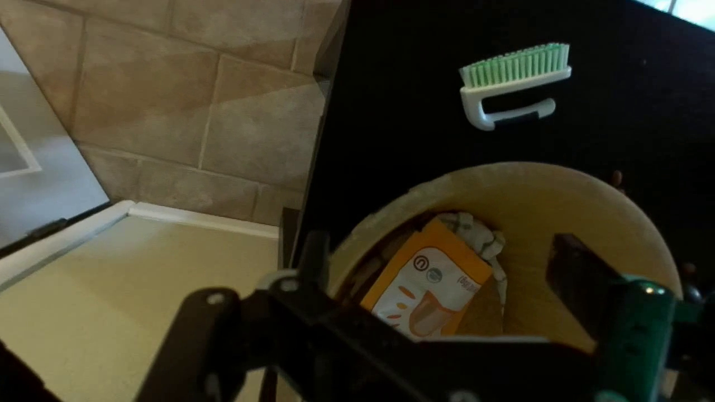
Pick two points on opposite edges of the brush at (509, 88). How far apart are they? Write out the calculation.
Physical size ≈ 10.6 cm
Opposite edges: (462, 101), (571, 73)
Apparent size = √((571 − 462)² + (101 − 73)²) = 113 px
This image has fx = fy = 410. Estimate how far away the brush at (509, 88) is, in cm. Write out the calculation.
Distance from the camera = focal length × physical size / apparent size = 410 × 10.6 / 113 = 38.5 cm
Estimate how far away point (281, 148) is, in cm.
110.5
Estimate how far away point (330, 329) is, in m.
0.089
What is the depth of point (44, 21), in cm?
95.1
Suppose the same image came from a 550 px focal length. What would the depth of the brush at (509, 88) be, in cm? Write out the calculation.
Distance from the camera = focal length × physical size / apparent size = 550 × 10.6 / 113 = 51.6 cm
